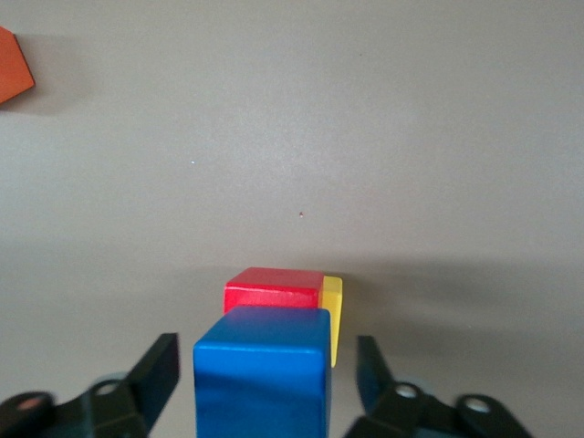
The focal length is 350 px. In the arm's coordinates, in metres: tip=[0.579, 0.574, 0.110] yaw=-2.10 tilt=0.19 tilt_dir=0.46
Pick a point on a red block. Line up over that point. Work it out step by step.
Red block: at (272, 289)
Going straight down, the gripper lands at: (271, 348)
Error right in the image ≈ -0.001 m
Error up in the image ≈ 0.025 m
Image right, in the arm's axes = (cos(yaw), sin(yaw)) = (cos(-2.10), sin(-2.10)) = (-0.505, -0.863)
Image up, in the arm's axes = (-sin(yaw), cos(yaw)) = (0.863, -0.505)
Move = error right · image right + error up · image up = -0.001 · (-0.505, -0.863) + 0.025 · (0.863, -0.505) = (0.022, -0.012) m
Target = tip + move = (0.579, 0.574) + (0.022, -0.012) = (0.601, 0.562) m
Length of the move = √(0.022² + (-0.012)²) = 0.025 m
Lined up to begin with (within 0.02 m)? 0.025 ≥ 0.02, so no
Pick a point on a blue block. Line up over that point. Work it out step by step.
Blue block: at (263, 374)
Going straight down, the gripper lands at: (271, 348)
Error right in the image ≈ 0.006 m (as if seen from straight overhead; perspective puts the point's pixel left of the landing spot)
Error up in the image ≈ 0.005 m (as if seen from straight overhead; perspective puts the point's pixel below the landing spot)
Image right, in the arm's axes = (cos(yaw), sin(yaw)) = (cos(-2.10), sin(-2.10)) = (-0.505, -0.863)
Image up, in the arm's axes = (-sin(yaw), cos(yaw)) = (0.863, -0.505)
Move = error right · image right + error up · image up = 0.006 · (-0.505, -0.863) + 0.005 · (0.863, -0.505) = (0.001, -0.008) m
Target = tip + move = (0.579, 0.574) + (0.001, -0.008) = (0.580, 0.566) m
Length of the move = √(0.001² + (-0.008)²) = 0.008 m
Lined up to begin with (within 0.02 m)? 0.008 < 0.02, so yes
